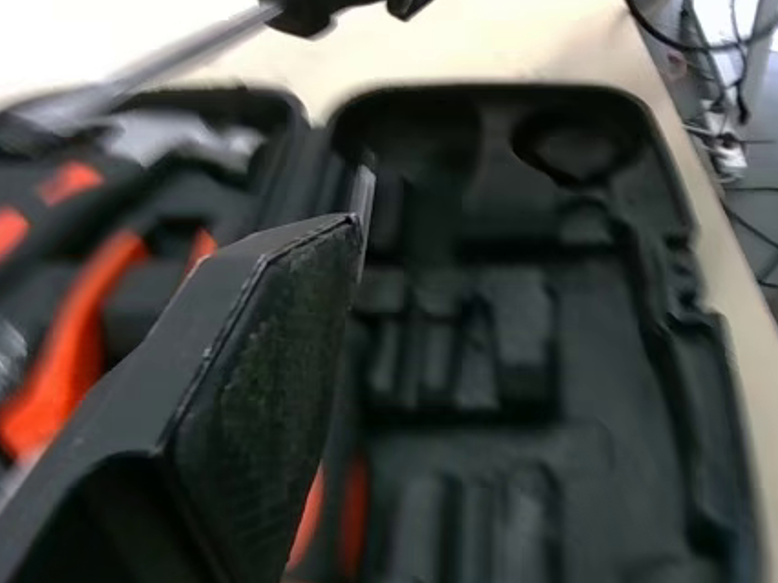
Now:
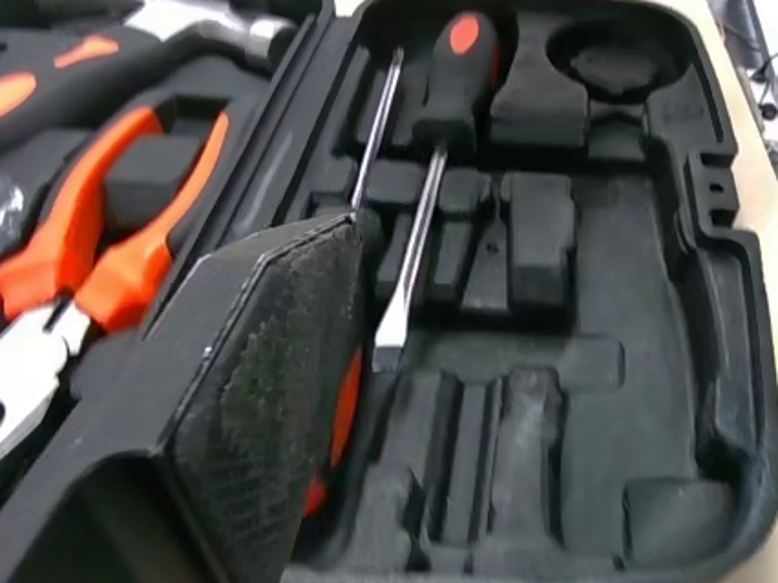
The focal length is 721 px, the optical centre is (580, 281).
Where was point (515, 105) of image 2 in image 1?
[486, 200]
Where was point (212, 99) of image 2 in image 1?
[195, 218]
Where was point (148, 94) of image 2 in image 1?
[134, 218]
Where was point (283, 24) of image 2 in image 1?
[258, 138]
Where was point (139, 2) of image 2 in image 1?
[118, 129]
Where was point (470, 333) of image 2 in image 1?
[462, 432]
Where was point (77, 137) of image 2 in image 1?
[68, 270]
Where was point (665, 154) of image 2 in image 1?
[632, 238]
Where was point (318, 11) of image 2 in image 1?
[290, 121]
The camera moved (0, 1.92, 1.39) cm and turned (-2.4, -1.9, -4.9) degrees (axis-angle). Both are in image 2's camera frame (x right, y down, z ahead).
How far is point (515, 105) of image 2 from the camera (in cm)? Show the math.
In image 1: (486, 200)
Lens distortion: small
With the camera's turn undone = (486, 200) rotated by (2.4, 1.9, 4.9) degrees = (518, 163)
Shift in y = 163 − 105 = 58 px
Pixels from centre = 163 − 281 = -118 px
Depth = (focal length × move down − pixels from centre × move ahead) ÷ shift = (721 × 1.92 − (-118) × 1.39) ÷ 58 = (1384.32 − (-164.02)) ÷ 58 = 1548.34 ÷ 58 = 26.7 cm
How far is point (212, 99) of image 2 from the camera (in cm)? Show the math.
In image 1: (195, 218)
Lens distortion: small
With the camera's turn undone = (195, 218) rotated by (2.4, 1.9, 4.9) degrees = (231, 157)
Shift in y = 157 − 99 = 58 px
Pixels from centre = 157 − 281 = -124 px
Depth = (focal length × move down − pixels from centre × move ahead) ÷ shift = (721 × 1.92 − (-124) × 1.39) ÷ 58 = (1384.32 − (-172.36)) ÷ 58 = 1556.68 ÷ 58 = 26.8 cm
